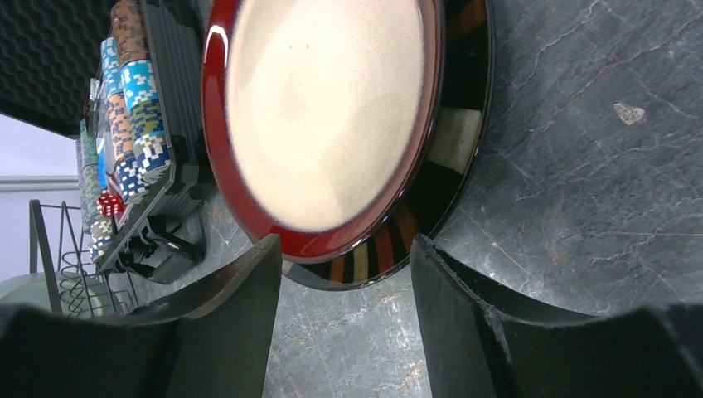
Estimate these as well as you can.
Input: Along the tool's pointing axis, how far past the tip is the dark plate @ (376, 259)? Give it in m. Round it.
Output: About 0.01 meters.
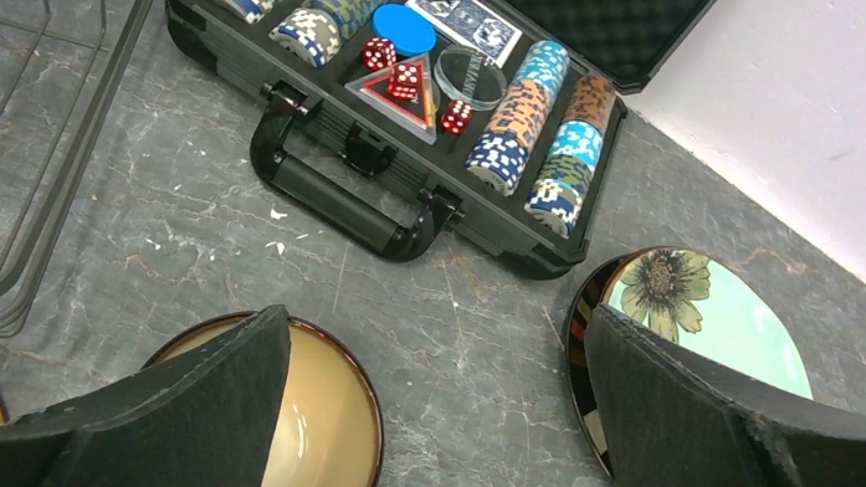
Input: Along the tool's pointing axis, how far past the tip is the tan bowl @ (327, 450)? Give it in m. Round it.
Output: About 0.01 meters.
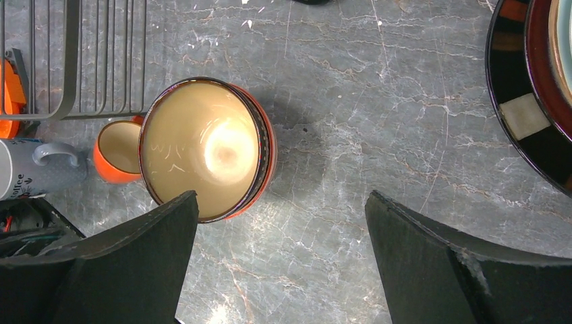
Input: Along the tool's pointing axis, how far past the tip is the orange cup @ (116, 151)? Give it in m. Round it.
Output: About 0.12 meters.
